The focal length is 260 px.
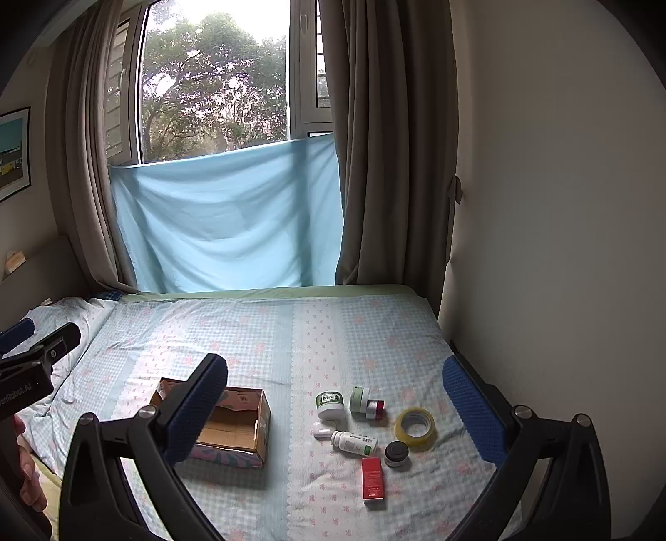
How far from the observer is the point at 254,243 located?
1.209m

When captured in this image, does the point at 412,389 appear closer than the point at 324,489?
No

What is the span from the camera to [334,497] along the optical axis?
405mm

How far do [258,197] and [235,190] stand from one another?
0.394 feet

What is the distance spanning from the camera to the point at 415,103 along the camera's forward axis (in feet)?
2.419

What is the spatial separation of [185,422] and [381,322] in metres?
0.869

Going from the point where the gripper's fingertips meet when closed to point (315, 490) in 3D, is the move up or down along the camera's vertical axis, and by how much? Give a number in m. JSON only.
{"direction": "down", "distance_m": 0.416}

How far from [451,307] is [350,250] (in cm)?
51.6

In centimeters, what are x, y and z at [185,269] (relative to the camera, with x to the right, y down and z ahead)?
(-83.2, -8.3, 125.9)

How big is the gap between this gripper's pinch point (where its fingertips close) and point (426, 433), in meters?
0.535

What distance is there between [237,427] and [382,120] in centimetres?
106.9

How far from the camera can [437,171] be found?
87.7 cm

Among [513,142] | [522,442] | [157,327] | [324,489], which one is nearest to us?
[522,442]

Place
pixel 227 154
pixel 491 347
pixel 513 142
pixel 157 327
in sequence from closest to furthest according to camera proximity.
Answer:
pixel 513 142
pixel 491 347
pixel 157 327
pixel 227 154

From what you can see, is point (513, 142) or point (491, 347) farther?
point (491, 347)

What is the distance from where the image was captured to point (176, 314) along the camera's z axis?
3.102 ft

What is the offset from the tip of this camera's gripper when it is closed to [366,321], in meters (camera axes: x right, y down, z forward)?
(0.120, 0.096, 0.782)

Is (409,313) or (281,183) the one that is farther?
(281,183)

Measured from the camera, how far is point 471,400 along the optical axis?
0.084 meters

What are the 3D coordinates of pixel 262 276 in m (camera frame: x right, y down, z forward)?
(-0.373, -0.043, 1.306)

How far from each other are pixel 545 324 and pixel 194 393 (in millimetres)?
734

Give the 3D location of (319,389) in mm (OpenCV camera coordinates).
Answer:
(-38, 296, 673)

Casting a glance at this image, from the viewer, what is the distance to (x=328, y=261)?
1.303m

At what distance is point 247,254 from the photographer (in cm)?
123.1

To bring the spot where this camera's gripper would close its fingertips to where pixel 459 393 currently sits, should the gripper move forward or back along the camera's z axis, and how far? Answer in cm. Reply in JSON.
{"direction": "back", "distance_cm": 3.4}

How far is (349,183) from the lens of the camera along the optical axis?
2.943ft

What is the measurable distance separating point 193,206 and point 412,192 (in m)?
1.022
